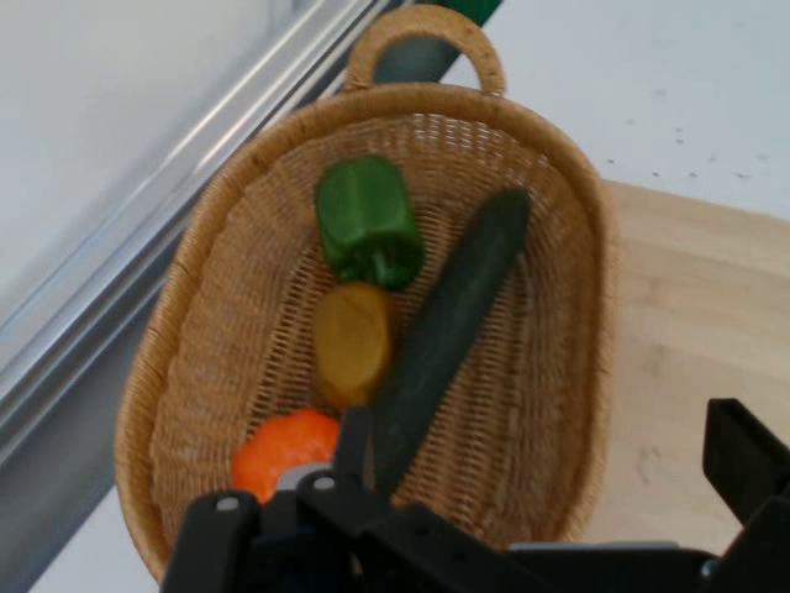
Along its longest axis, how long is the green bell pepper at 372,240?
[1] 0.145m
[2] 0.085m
[2]
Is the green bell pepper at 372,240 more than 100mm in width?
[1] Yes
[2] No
[2]
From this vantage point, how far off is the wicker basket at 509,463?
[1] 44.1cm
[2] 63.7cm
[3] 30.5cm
[1]
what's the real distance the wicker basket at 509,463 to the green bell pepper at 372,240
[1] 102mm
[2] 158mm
[2]
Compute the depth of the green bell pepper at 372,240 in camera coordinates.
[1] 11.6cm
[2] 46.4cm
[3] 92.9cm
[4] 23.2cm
[2]
